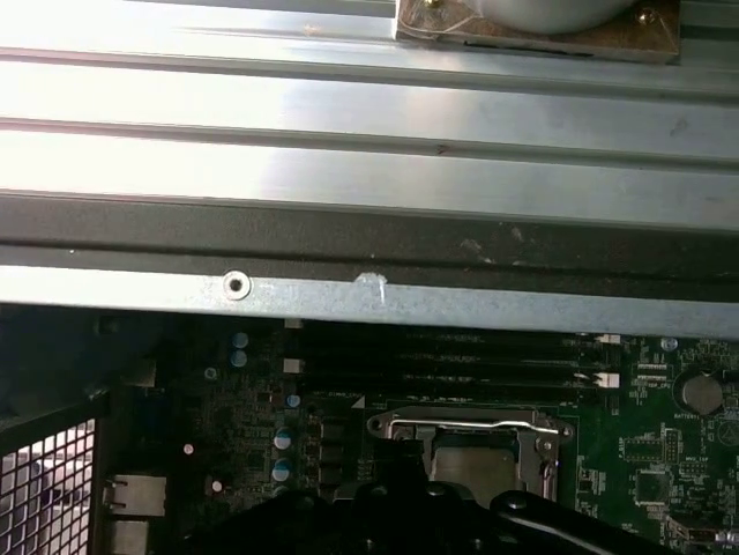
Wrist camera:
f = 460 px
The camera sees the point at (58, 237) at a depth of 8cm.
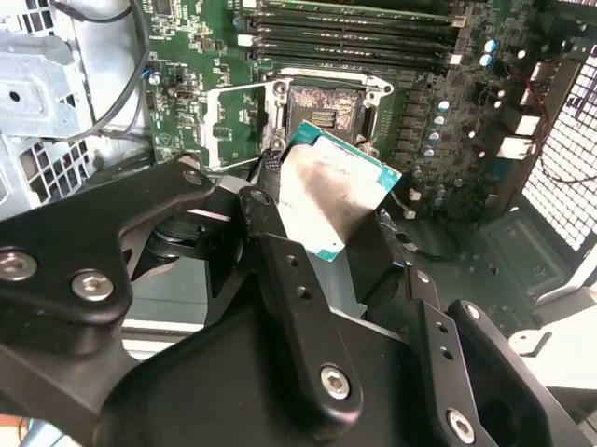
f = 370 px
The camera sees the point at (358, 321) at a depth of 9cm.
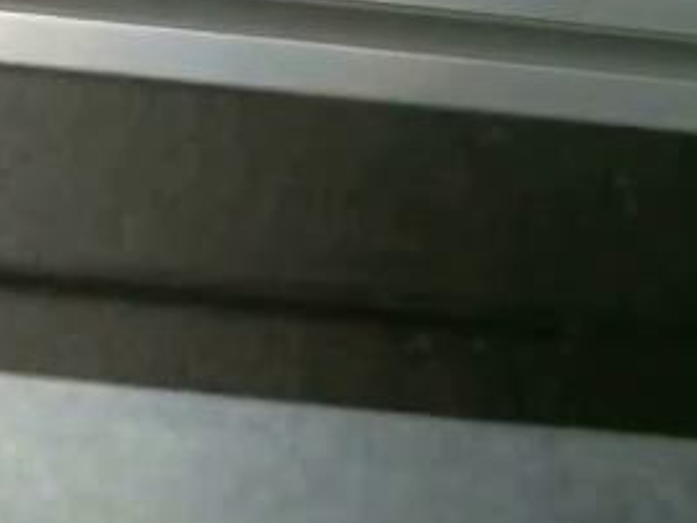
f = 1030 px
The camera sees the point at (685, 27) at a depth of 21cm.
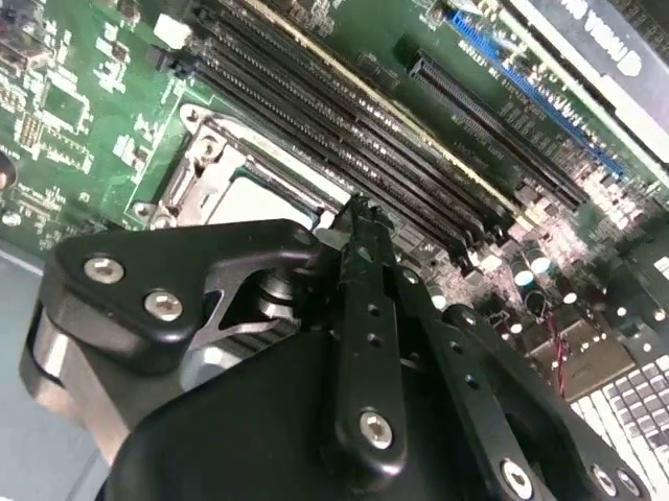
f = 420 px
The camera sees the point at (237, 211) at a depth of 18cm.
